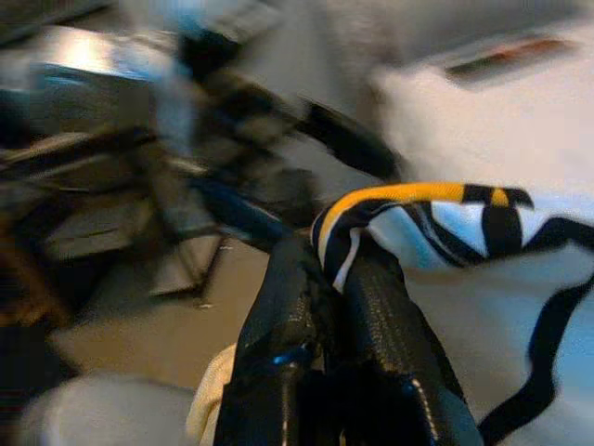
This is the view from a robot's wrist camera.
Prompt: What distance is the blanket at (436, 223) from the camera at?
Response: 3.0 inches

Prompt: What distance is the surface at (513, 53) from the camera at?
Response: 31.2 inches

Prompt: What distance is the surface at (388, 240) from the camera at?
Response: 3.1 inches

